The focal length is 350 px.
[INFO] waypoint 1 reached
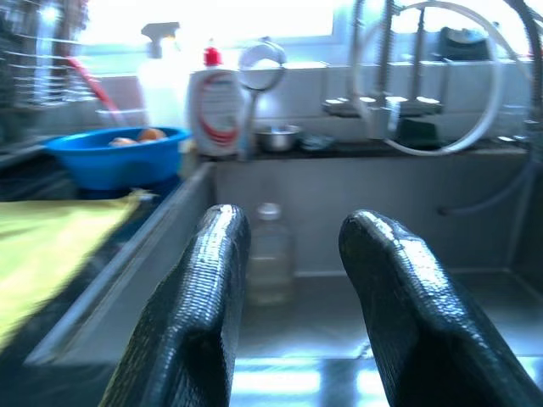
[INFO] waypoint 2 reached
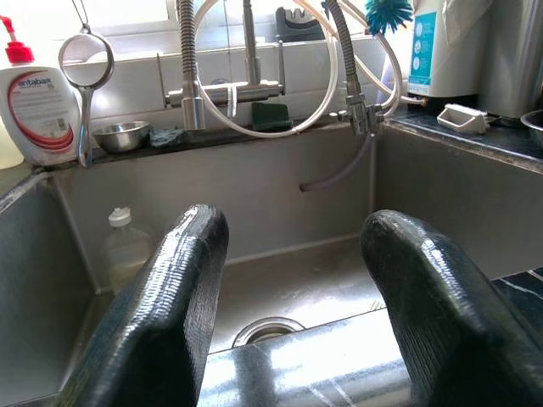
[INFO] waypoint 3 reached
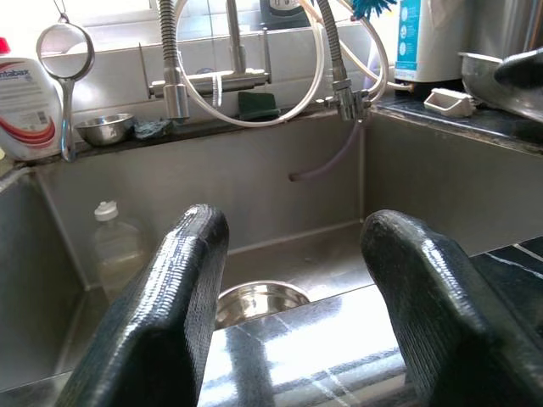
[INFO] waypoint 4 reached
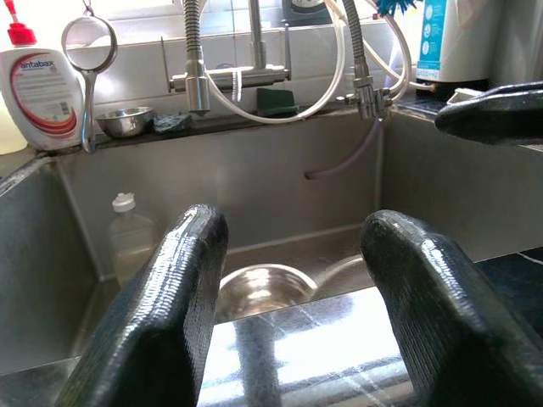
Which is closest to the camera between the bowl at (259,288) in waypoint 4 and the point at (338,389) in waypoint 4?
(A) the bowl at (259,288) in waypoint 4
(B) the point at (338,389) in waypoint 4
B

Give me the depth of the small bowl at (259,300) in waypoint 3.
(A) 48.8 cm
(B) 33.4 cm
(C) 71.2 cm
A

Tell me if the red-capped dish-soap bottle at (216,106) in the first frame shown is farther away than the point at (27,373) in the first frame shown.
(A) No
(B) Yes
B

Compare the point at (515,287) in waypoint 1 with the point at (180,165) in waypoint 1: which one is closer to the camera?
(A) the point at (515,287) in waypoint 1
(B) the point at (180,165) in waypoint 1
B

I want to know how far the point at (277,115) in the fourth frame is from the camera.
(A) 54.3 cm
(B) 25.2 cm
A

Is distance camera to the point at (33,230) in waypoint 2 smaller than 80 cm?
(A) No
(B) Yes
B

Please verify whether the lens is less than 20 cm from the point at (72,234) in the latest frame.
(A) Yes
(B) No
B

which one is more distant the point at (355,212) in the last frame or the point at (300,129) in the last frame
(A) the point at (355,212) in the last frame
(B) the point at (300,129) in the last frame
A

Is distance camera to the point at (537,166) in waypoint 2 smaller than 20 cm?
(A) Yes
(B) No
B

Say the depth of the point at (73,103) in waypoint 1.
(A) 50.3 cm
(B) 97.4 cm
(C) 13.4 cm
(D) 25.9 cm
A

